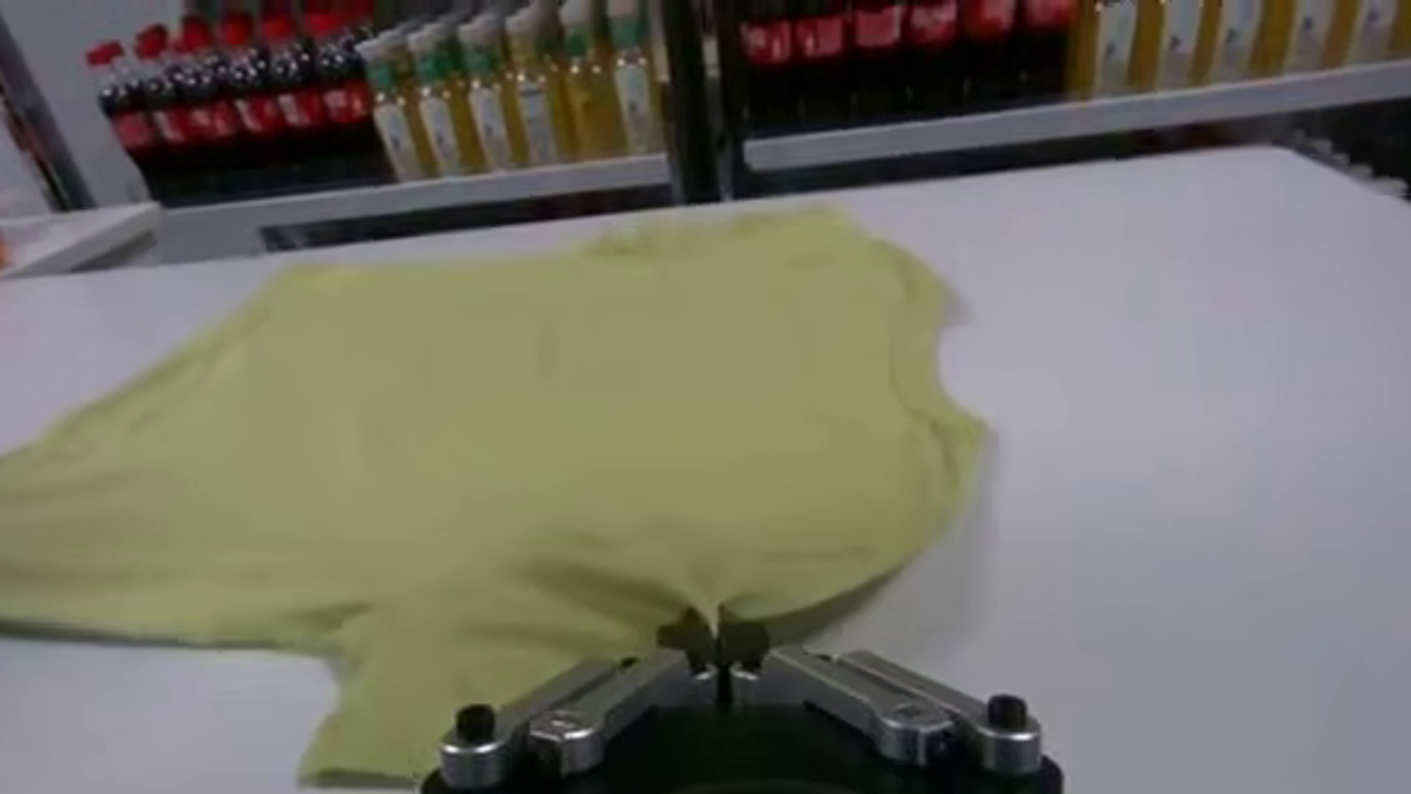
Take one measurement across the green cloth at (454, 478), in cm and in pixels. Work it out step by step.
Actual size ≈ 46.2 cm
Endpoints: (90, 635), (932, 274)
Apparent size = sqrt((932 - 90)^2 + (635 - 274)^2) = 916 px
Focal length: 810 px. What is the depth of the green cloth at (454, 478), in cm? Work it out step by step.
Depth = focal length * actual size / apparent size = 810 * 46.2 / 916 = 40.9 cm
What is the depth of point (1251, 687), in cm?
23.8
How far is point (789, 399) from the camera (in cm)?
40.1
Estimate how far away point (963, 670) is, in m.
0.257
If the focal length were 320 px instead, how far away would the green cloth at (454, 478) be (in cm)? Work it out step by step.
Depth = focal length * actual size / apparent size = 320 * 46.2 / 916 = 16.1 cm
